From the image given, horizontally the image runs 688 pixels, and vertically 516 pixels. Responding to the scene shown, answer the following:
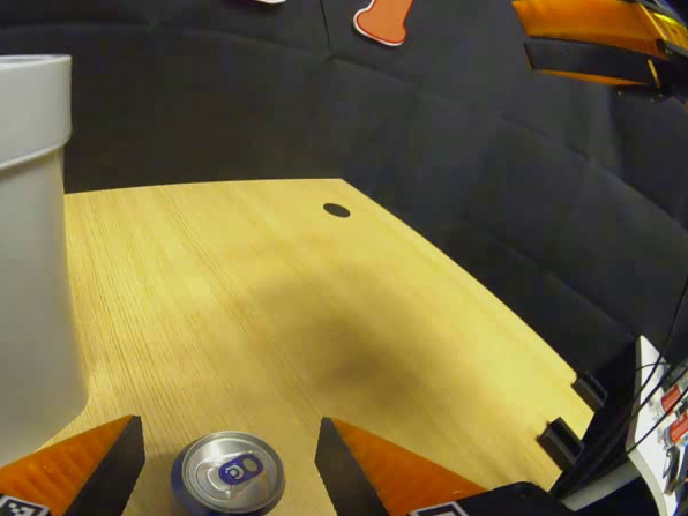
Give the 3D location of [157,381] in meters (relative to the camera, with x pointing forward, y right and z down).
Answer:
(0.303, -0.172, 0.136)

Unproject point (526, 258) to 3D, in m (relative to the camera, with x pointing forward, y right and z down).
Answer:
(1.001, 0.548, -0.010)

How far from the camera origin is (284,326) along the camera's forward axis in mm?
435

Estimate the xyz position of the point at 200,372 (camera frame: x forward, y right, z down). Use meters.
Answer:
(0.333, -0.138, 0.130)

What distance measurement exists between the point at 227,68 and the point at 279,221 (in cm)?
31.3

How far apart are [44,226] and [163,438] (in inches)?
9.15

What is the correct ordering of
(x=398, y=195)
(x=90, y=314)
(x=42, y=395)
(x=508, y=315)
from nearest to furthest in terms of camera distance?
(x=42, y=395) < (x=90, y=314) < (x=508, y=315) < (x=398, y=195)

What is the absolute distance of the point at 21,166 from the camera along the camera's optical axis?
107mm

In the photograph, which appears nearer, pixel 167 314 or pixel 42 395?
pixel 42 395

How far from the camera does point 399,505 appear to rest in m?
0.084

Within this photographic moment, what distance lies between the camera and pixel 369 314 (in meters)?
0.510

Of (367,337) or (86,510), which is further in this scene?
(367,337)

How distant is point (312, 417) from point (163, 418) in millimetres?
145

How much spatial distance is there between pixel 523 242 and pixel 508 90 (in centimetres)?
46.5

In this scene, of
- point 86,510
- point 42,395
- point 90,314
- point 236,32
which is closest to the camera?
point 86,510

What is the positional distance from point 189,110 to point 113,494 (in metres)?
0.593

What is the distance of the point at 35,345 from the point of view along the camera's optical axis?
159 millimetres

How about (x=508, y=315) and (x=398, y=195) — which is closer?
(x=508, y=315)

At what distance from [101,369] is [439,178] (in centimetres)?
96.9

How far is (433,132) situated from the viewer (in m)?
0.983

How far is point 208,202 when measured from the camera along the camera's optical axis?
620mm

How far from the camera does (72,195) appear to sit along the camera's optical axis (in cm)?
49.7

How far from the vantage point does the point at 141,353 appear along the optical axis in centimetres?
32.2
